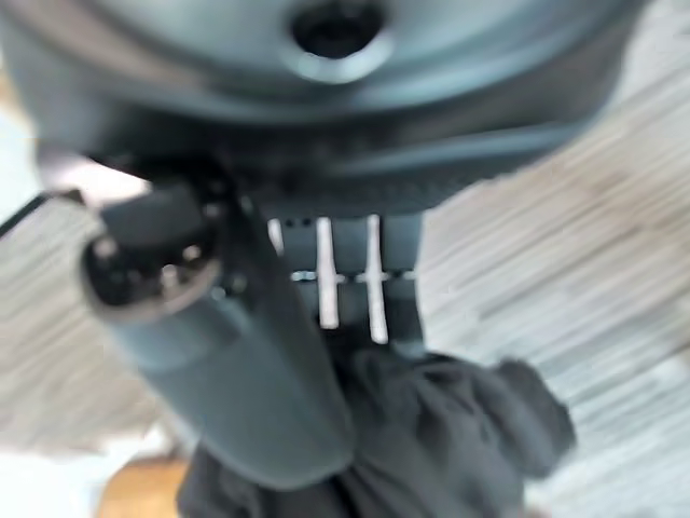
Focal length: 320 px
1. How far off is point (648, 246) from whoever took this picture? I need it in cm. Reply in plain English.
The depth is 51.8 cm.
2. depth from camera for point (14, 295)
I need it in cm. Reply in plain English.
Roughly 127.4 cm.
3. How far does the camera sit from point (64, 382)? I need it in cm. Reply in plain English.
Its depth is about 96.0 cm.
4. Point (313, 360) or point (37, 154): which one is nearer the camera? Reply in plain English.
point (37, 154)
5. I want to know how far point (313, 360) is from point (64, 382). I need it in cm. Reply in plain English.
Roughly 122.9 cm in a straight line.
